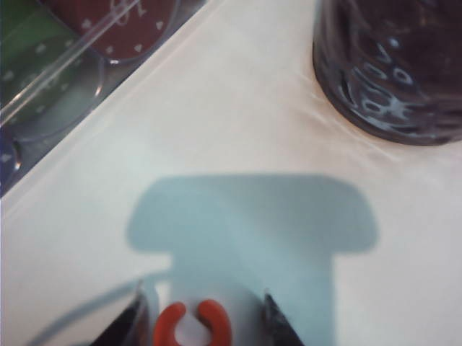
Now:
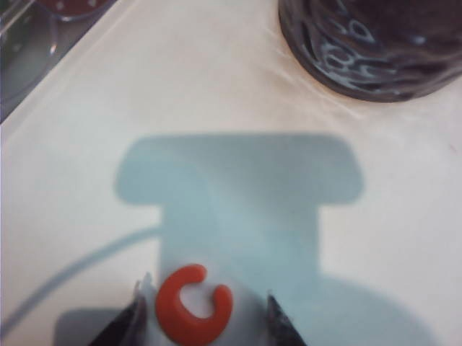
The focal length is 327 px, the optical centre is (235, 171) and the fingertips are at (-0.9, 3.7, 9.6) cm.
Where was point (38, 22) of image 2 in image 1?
[87, 65]
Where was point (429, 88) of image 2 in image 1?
out of view
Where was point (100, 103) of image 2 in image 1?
[136, 140]
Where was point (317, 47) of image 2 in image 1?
[355, 92]
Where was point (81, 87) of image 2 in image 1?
[120, 125]
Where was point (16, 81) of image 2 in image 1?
[59, 119]
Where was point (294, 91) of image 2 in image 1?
[329, 132]
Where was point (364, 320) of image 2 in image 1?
out of view
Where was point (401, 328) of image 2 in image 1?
out of view
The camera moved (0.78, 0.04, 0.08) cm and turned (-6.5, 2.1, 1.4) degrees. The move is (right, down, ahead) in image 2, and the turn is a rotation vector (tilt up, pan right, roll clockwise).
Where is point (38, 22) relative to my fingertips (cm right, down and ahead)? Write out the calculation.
Match in image 1: (87, 65)
Lens distortion: small
With the camera's turn undone = (87, 65) rotated by (6.5, -2.1, -1.4) degrees = (62, 24)
Parallax in x = 62 - 38 = 24 px
Pixels from centre = 62 - 235 = -173 px
Depth = (focal length * move right - pixels from centre * move ahead) / parallax = (327 * 0.78 - (-173) * 0.08) / 24 = (255.06 - (-13.84)) / 24 = 268.9 / 24 = 11.2 cm
Right of the camera = (x - centre x) * depth / focal length = (38 - 235) * 11.2 / 327 = -6.7 cm
Down from the camera = (y - centre y) * depth / focal length = (22 - 171) * 11.2 / 327 = -5.1 cm
From the fingertips = (right, down, depth) - fingertips = (-6.7, -5.1, 11.2) - (-0.9, 3.7, 9.6) = (-5.8, -8.8, 1.6) cm
Between the fingers? no
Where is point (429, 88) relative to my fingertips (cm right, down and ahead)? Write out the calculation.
Match in image 1: out of view, so can't triangulate
Depth by eye ≈ 10.5 cm
Right of the camera = (x - centre x) * depth / focal length = (429 - 235) * 10.5 / 327 = 6.2 cm
Down from the camera = (y - centre y) * depth / focal length = (88 - 171) * 10.5 / 327 = -2.7 cm
From the fingertips = (right, down, depth) - fingertips = (6.2, -2.7, 10.5) - (-0.9, 3.7, 9.6) = (7.1, -6.4, 0.9) cm
Between the fingers? no
